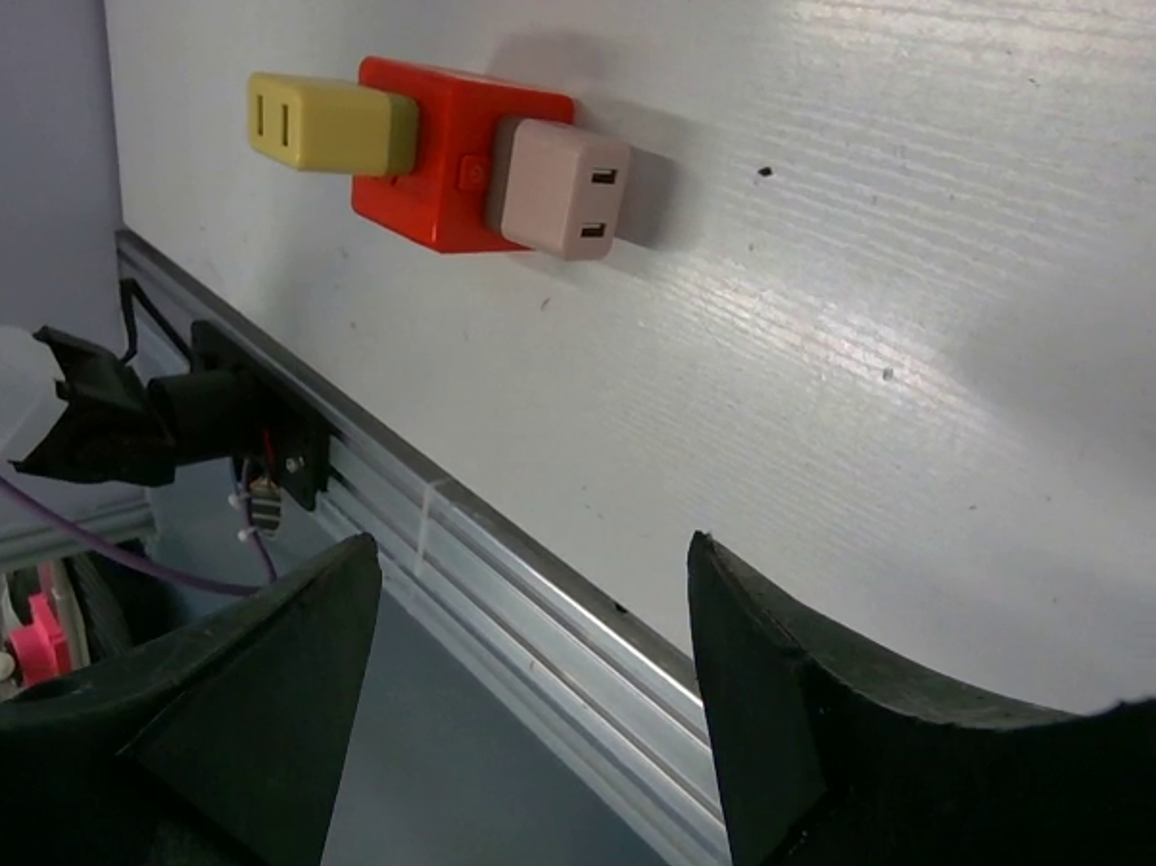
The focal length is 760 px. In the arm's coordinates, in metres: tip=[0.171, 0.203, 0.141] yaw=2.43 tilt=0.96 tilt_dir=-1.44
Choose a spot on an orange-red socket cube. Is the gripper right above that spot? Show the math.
Orange-red socket cube: at (433, 206)
Spot straight below the gripper: (850, 433)
Gap right in the image ≈ -0.131 m
Gap up in the image ≈ 0.069 m
Image right, in the arm's axes = (cos(yaw), sin(yaw)) = (cos(2.43), sin(2.43)) = (-0.757, 0.653)
Image up, in the arm's axes = (-sin(yaw), cos(yaw)) = (-0.653, -0.757)
Move = gap right × image right + gap up × image up = -0.131 × (-0.757, 0.653) + 0.069 × (-0.653, -0.757) = (0.054, -0.138) m
Goal = tip + move = (0.171, 0.203) + (0.054, -0.138) = (0.225, 0.065) m
Length of the move = √(0.054² + (-0.138)²) = 0.148 m
Lined up (within 0.02 m)? 0.148 ≥ 0.02, so no
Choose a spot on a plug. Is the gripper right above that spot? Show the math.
Plug: at (555, 173)
Spot straight below the gripper: (850, 433)
Gap right in the image ≈ -0.090 m
Gap up in the image ≈ 0.078 m
Image right, in the arm's axes = (cos(yaw), sin(yaw)) = (cos(2.43), sin(2.43)) = (-0.757, 0.653)
Image up, in the arm's axes = (-sin(yaw), cos(yaw)) = (-0.653, -0.757)
Move = gap right × image right + gap up × image up = -0.090 × (-0.757, 0.653) + 0.078 × (-0.653, -0.757) = (0.017, -0.118) m
Goal = tip + move = (0.171, 0.203) + (0.017, -0.118) = (0.188, 0.085) m
Length of the move = √(0.017² + (-0.118)²) = 0.119 m
Lined up (within 0.02 m)? 0.119 ≥ 0.02, so no
